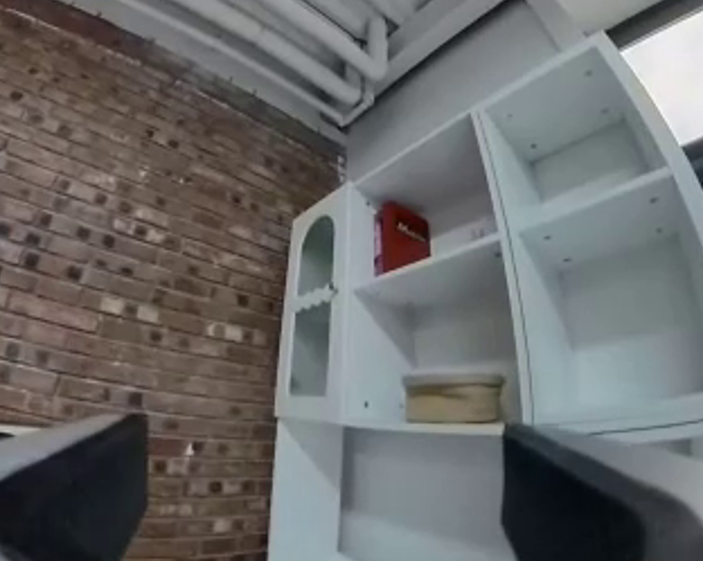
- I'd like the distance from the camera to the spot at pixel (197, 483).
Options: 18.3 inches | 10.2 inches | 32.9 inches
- 32.9 inches
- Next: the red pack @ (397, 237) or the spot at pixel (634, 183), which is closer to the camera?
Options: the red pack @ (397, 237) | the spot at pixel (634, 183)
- the spot at pixel (634, 183)
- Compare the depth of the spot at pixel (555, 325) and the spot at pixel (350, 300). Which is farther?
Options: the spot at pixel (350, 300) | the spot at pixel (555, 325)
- the spot at pixel (350, 300)
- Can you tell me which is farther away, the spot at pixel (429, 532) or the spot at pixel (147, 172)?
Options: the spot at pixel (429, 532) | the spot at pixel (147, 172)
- the spot at pixel (147, 172)
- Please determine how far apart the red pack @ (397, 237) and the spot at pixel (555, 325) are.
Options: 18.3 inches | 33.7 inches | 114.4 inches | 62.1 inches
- 18.3 inches
